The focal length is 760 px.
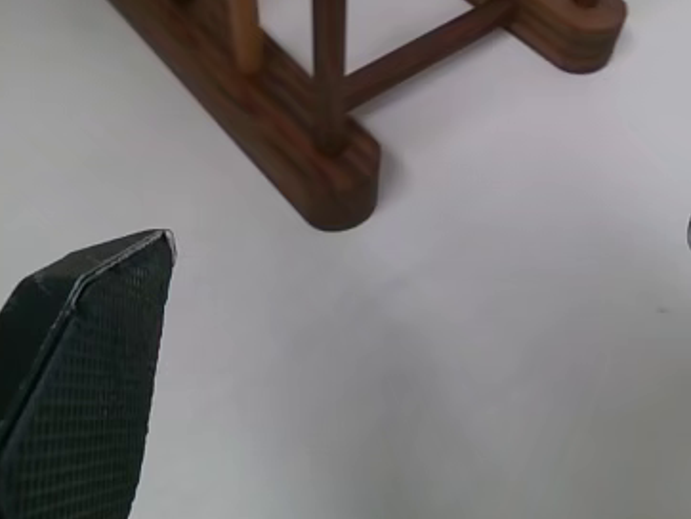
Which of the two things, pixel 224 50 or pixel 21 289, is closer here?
pixel 21 289

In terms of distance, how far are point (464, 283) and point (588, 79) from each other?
3.56 inches

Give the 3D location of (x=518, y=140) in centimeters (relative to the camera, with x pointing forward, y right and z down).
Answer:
(21.7, 5.1, -3.5)

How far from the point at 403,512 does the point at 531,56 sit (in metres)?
0.152

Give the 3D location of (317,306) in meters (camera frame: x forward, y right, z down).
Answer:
(0.187, -0.007, 0.011)

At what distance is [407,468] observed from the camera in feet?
0.540

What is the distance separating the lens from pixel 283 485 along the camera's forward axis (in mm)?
163

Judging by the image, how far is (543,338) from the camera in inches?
7.07

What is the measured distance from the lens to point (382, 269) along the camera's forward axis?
19.3 cm

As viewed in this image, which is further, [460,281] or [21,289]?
[460,281]

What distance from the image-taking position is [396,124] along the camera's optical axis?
222mm

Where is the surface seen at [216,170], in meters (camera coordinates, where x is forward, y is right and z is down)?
(0.212, -0.036, -0.025)

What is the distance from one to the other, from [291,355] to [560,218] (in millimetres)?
80

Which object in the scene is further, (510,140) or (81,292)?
(510,140)

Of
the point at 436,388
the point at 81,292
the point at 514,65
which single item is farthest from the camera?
the point at 514,65

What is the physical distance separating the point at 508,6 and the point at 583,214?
0.262 feet

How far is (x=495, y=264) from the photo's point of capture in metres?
0.192

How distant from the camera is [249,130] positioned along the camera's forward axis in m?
0.204

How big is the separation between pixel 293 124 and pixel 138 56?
2.81 inches

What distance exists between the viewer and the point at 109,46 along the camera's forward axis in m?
0.240

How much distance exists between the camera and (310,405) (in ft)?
0.566

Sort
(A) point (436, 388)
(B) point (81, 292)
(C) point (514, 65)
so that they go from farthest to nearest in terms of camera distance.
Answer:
(C) point (514, 65) > (A) point (436, 388) > (B) point (81, 292)

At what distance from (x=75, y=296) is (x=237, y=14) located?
0.135 meters
